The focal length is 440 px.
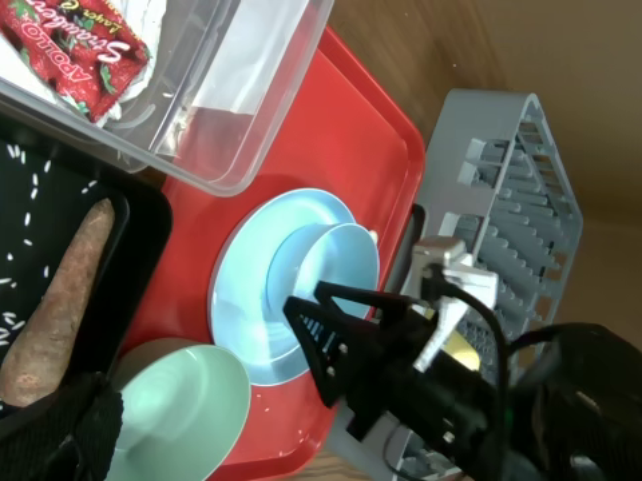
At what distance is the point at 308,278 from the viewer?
0.42 meters

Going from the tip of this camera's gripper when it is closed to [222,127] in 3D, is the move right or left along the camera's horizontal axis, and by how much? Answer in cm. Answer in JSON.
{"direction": "left", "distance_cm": 5.6}

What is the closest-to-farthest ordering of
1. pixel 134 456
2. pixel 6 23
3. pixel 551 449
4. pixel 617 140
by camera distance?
1. pixel 551 449
2. pixel 6 23
3. pixel 134 456
4. pixel 617 140

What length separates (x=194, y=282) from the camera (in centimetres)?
33.7

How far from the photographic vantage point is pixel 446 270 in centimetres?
25.2

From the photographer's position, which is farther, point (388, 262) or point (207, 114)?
point (388, 262)

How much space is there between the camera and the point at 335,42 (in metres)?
0.37

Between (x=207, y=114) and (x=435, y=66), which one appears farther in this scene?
(x=435, y=66)

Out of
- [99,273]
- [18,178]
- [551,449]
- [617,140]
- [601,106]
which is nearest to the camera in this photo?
[551,449]

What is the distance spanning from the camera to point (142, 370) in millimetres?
279

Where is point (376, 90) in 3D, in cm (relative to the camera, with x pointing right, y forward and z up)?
(5.4, 41.9, 14.6)

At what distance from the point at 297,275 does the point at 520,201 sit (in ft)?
1.56

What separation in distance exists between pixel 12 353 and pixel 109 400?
19.7 cm

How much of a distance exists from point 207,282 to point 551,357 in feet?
0.80

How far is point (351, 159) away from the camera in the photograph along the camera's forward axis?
1.440ft

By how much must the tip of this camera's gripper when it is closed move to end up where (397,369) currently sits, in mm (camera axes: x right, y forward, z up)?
(46, 166, -44)

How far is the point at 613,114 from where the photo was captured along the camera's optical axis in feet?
2.05

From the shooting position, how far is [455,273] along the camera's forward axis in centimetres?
25.2

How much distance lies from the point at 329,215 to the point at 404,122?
0.14m

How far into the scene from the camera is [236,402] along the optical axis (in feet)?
1.14

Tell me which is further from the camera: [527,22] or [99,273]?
[527,22]

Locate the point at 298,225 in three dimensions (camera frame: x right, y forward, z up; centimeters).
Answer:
(-2.0, 40.3, 1.4)

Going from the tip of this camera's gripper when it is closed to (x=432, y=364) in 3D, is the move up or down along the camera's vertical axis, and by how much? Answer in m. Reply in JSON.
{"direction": "down", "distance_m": 0.044}

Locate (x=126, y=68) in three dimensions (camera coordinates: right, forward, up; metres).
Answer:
(-0.108, 0.240, 0.095)

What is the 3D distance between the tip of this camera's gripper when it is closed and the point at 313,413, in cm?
42.6

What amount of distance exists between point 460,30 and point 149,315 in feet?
1.61
